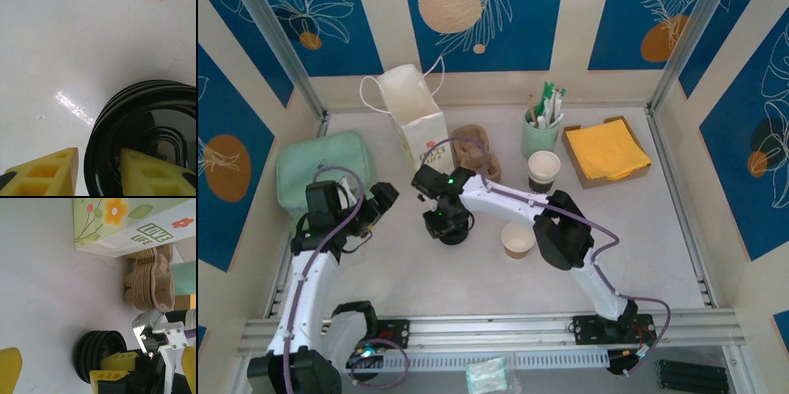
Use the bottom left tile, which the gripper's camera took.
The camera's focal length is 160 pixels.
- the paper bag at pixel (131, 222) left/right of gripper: right
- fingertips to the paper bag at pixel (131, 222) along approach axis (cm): 15.2
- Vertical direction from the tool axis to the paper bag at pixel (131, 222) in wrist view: up
